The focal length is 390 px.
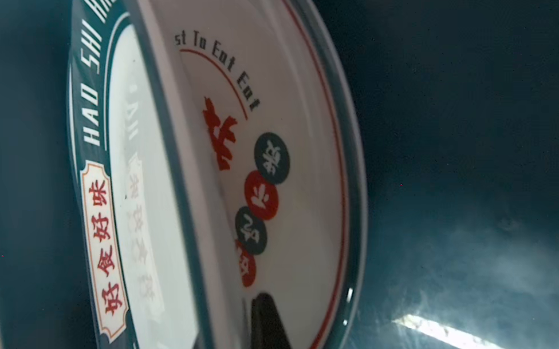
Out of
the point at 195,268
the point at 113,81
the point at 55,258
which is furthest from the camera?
the point at 55,258

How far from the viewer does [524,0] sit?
0.320 ft

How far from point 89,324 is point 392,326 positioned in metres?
0.19

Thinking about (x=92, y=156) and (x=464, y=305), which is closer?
(x=464, y=305)

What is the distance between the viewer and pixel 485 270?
12.2 cm

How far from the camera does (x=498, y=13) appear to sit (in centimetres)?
10.1

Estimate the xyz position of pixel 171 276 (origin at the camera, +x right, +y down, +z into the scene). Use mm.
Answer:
(-45, 38, 163)

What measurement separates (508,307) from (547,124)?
0.160ft

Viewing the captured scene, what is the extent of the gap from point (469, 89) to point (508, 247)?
0.136 ft

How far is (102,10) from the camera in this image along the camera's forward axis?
0.488 feet

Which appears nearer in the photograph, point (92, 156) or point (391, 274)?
point (391, 274)

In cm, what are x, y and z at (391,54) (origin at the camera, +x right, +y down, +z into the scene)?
(3.5, -3.6, 12.1)

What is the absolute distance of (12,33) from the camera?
0.656ft

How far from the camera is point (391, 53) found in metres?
0.12

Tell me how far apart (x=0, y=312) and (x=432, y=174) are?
241mm

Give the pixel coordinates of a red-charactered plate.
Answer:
[278, 151]

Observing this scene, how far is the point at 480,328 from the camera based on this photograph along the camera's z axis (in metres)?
0.13

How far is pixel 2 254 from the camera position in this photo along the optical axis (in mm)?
221
